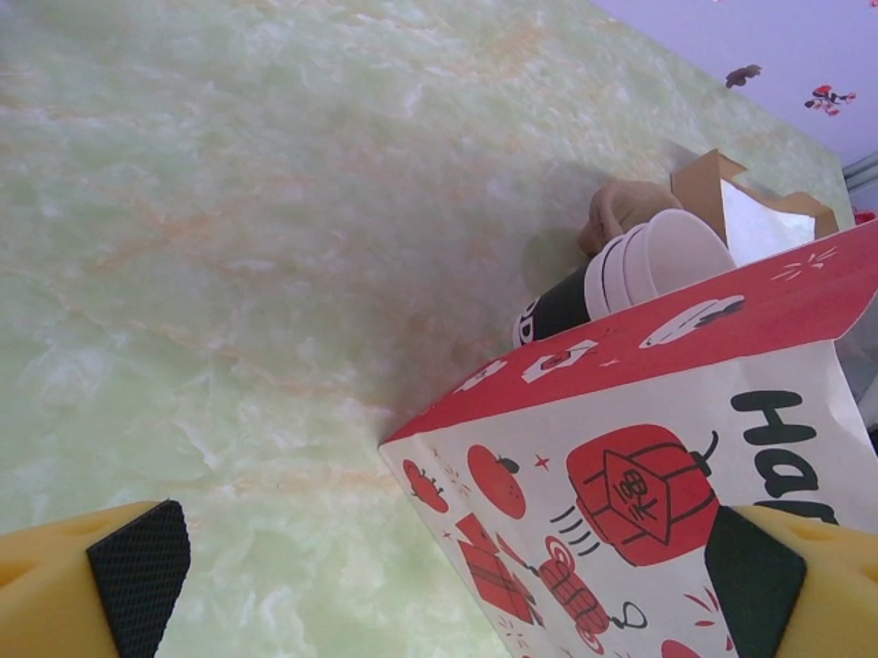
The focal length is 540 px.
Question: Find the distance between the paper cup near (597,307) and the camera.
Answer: about 32.4 cm

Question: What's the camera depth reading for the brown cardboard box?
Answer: about 55.0 cm

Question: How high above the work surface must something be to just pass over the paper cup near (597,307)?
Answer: about 10.8 cm

